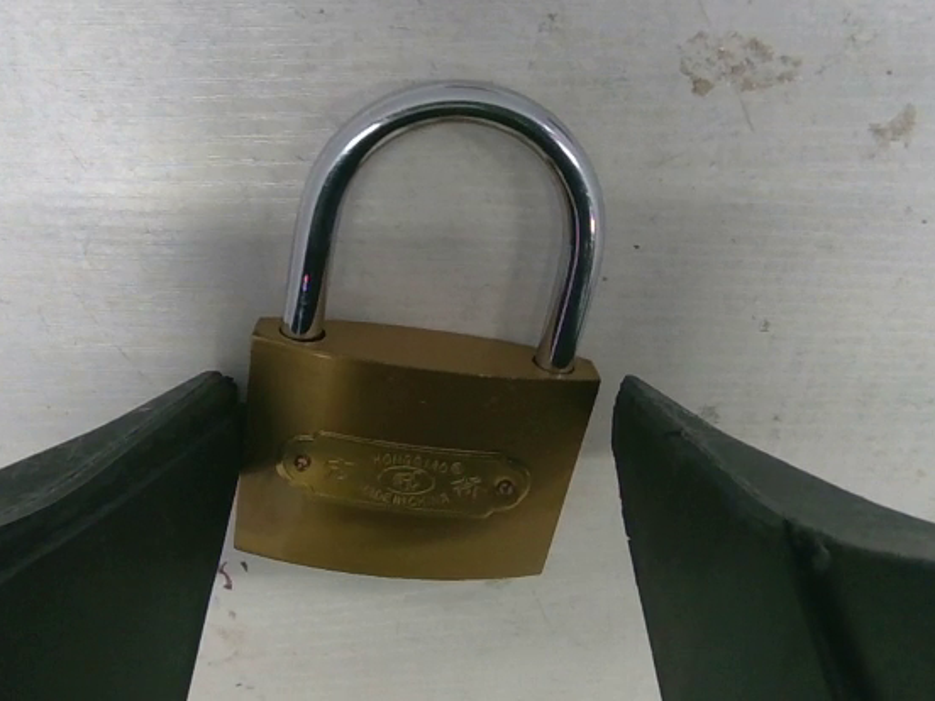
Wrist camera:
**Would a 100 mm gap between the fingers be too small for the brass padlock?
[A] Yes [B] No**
B

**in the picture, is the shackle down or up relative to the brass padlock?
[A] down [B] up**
B

